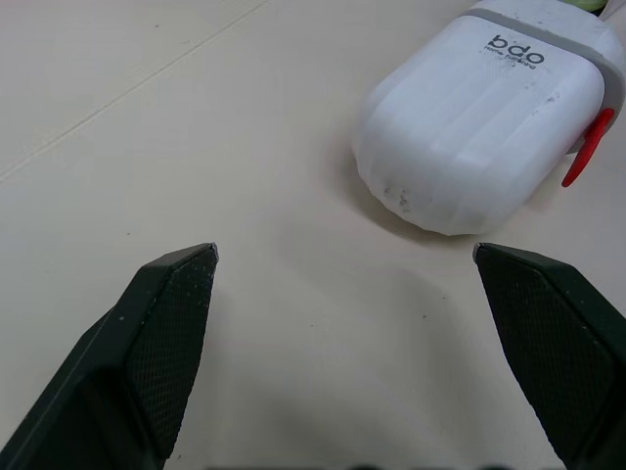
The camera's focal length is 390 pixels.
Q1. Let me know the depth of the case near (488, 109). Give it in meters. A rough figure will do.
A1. 0.11 m

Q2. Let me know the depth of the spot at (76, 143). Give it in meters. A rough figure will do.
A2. 0.15 m

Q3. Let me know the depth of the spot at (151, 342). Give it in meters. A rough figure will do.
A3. 0.06 m

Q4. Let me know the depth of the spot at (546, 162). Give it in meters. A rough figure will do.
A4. 0.11 m

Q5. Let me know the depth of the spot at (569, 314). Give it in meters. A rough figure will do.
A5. 0.07 m

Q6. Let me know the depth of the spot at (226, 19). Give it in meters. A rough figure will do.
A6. 0.20 m

